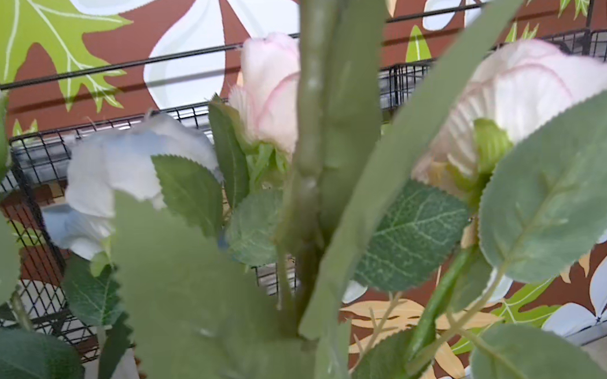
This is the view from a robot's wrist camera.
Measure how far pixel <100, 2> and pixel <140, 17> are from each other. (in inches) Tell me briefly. Straight-line distance, pixel <100, 2> to pixel <140, 17>: 1.2 inches.
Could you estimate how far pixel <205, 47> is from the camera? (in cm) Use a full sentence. From the lens, pixel <205, 47> is about 35.1 centimetres away.
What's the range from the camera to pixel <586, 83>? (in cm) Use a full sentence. Pixel <586, 83> lies at roughly 14.7 centimetres from the camera.
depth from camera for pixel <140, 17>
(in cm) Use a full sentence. The estimated depth of pixel <140, 17> from the camera is 33.1 centimetres.
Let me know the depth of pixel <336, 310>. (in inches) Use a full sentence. The camera sees pixel <336, 310> at a depth of 3.0 inches.
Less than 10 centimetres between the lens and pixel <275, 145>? No.
